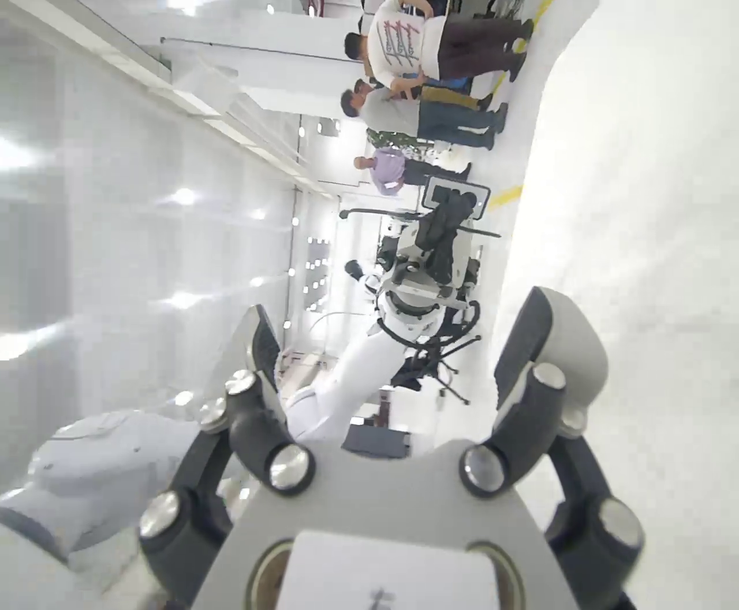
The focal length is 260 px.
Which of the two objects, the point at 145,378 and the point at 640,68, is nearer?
the point at 640,68

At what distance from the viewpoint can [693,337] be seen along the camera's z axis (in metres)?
0.179

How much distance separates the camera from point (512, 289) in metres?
0.461

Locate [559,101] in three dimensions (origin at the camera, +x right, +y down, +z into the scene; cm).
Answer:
(26.6, -29.0, 40.8)

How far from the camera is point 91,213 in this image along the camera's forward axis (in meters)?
3.224

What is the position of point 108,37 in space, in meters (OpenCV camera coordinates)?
(-3.367, -2.950, 3.010)

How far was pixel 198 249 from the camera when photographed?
14.876 ft

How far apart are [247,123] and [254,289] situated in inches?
132.20

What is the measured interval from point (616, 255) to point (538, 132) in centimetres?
31.5

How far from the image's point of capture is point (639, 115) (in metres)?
0.256

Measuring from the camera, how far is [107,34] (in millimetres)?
2990

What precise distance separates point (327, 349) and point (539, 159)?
731.9 cm

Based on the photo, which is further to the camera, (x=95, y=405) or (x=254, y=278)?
(x=254, y=278)

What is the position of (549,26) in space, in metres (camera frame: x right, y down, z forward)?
(1.254, -2.055, 2.043)

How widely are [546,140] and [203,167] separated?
5.796 metres

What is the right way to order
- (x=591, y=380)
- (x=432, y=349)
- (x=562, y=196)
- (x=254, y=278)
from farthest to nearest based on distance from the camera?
(x=254, y=278) → (x=432, y=349) → (x=562, y=196) → (x=591, y=380)

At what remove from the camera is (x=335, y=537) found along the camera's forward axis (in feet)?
0.156

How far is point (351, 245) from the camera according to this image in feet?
23.140

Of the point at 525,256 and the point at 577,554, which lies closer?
the point at 577,554

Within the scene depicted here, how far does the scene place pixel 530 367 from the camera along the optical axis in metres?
0.076

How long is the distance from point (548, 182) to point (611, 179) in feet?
0.425

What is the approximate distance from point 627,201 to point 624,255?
5.5 cm

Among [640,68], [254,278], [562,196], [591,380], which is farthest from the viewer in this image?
[254,278]
